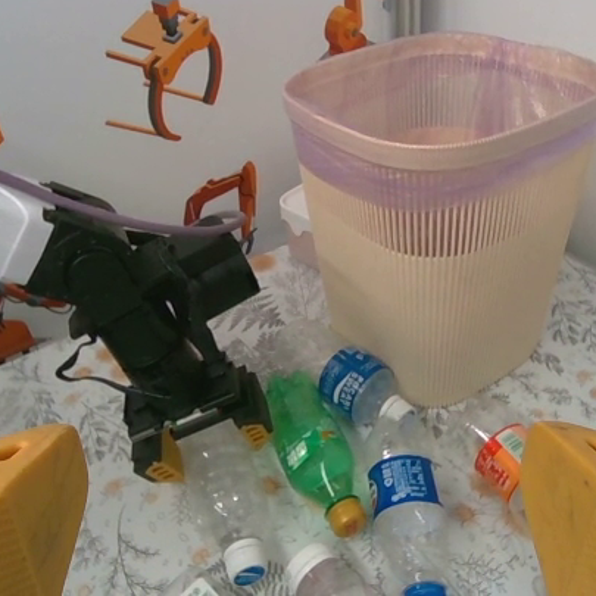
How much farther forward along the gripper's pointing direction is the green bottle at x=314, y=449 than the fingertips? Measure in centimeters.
Close to 29.9 cm.
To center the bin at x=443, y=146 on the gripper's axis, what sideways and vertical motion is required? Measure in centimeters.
To center the bin at x=443, y=146 on the tool axis, the gripper moves 10.0 cm right and 4.8 cm down.
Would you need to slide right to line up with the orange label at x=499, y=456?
yes
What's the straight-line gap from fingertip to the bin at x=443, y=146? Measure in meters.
Distance is 0.343 m.
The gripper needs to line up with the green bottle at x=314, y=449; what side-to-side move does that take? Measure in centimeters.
Should be 1.1 cm right.
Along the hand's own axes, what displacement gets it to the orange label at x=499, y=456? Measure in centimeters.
Move the gripper 16.2 cm right, 29.5 cm down and 27.7 cm forward.
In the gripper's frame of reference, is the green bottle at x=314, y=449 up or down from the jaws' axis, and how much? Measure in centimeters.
Shift 30.9 cm down.
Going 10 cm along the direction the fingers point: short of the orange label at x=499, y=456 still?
yes
